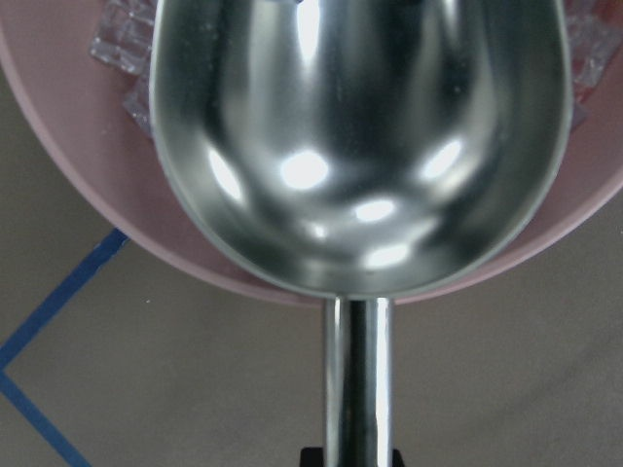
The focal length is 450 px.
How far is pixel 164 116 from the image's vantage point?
11.7 centimetres

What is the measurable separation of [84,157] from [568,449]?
25.0cm

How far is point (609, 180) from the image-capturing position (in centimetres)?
11.4

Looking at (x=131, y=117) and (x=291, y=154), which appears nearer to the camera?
(x=291, y=154)

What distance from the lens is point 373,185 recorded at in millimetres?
124

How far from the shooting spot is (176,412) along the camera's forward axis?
0.795 feet

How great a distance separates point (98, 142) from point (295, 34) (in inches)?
2.98

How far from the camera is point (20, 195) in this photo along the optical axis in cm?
23.7

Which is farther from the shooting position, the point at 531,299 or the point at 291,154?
the point at 531,299

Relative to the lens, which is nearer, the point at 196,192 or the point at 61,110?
the point at 196,192

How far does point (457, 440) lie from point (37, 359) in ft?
0.75

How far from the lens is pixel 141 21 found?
0.16 metres

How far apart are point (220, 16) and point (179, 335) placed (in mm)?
167

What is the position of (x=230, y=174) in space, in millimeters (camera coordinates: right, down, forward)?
(-23, -16, 124)

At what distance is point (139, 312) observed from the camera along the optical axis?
238 mm

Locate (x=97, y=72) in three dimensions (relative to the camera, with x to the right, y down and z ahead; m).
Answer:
(-0.077, -0.057, 0.161)

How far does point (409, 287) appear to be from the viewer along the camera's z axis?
4.39 inches

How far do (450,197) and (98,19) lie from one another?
0.453 ft

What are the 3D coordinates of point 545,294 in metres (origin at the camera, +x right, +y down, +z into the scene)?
(0.110, 0.030, 0.213)

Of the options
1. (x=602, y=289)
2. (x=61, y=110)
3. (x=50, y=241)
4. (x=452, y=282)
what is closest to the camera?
(x=452, y=282)

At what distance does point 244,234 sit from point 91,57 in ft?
0.32

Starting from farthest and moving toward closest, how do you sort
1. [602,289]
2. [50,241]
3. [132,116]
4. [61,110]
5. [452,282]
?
[50,241]
[602,289]
[132,116]
[61,110]
[452,282]

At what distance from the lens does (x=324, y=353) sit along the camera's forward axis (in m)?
0.12
